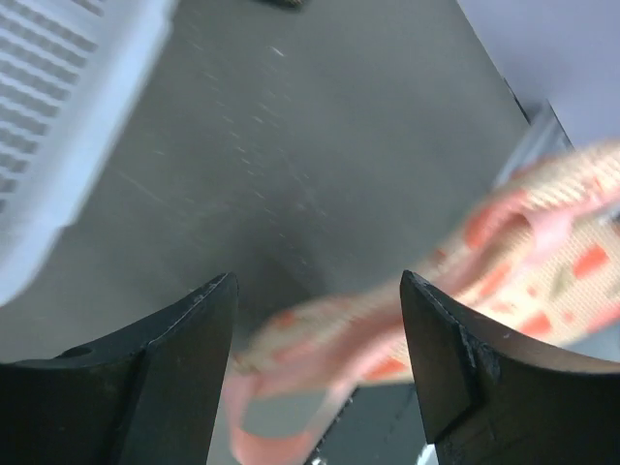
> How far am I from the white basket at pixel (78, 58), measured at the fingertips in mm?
285
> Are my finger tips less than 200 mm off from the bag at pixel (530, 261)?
yes
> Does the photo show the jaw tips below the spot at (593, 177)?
yes
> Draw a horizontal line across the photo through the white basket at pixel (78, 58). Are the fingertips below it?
yes
